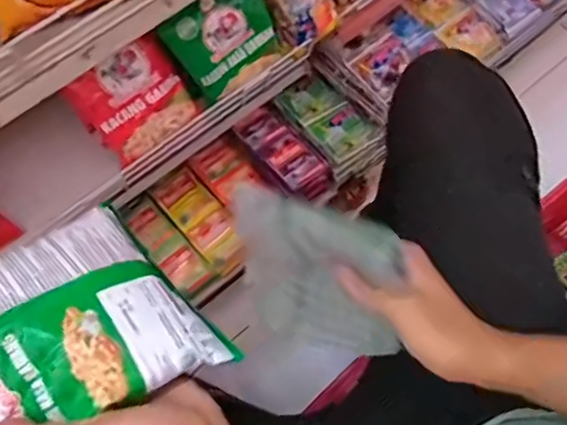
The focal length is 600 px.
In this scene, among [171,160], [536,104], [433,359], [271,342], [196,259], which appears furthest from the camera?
[536,104]

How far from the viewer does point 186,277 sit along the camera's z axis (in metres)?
0.940

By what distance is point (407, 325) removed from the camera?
37.2 cm

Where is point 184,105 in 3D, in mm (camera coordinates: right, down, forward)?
(-118, -127, 719)

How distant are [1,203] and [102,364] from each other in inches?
17.98

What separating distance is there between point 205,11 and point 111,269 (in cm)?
38.2

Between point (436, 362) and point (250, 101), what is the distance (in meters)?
0.481

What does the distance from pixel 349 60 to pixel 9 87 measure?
0.605 meters

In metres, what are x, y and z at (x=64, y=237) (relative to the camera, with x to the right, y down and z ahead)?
(-0.144, 0.016, 0.401)

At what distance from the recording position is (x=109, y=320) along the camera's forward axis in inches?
14.34

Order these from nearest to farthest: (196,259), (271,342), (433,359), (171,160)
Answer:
(433,359), (271,342), (171,160), (196,259)

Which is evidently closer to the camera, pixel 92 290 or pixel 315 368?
pixel 92 290

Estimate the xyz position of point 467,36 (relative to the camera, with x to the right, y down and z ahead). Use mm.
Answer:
(315, -301, 1011)

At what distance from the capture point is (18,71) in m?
0.488

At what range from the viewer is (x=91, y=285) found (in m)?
0.378

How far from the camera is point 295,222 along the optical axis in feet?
1.216

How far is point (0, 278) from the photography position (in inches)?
14.47

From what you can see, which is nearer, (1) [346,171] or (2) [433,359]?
(2) [433,359]

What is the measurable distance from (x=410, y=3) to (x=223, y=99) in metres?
0.478

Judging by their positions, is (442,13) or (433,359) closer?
(433,359)

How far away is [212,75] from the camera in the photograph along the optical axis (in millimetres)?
710

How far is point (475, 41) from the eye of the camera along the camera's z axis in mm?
1012

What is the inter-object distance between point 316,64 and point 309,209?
0.695m
